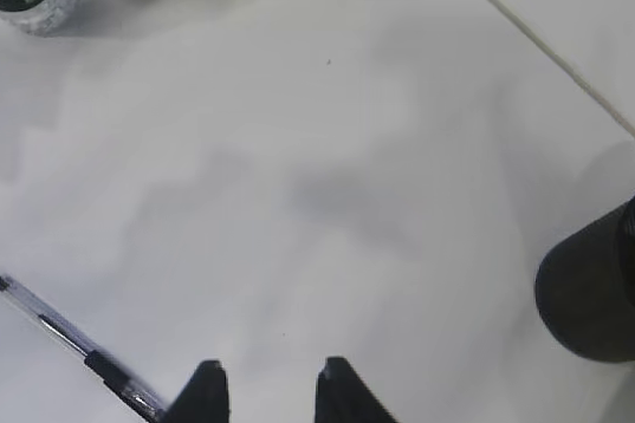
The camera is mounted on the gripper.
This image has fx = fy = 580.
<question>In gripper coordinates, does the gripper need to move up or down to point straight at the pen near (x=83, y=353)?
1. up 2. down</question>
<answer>2. down</answer>
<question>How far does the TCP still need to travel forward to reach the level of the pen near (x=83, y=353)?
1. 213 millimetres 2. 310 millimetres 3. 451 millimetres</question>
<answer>1. 213 millimetres</answer>
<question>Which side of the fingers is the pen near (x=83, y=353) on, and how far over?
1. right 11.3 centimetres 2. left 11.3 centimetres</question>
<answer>2. left 11.3 centimetres</answer>
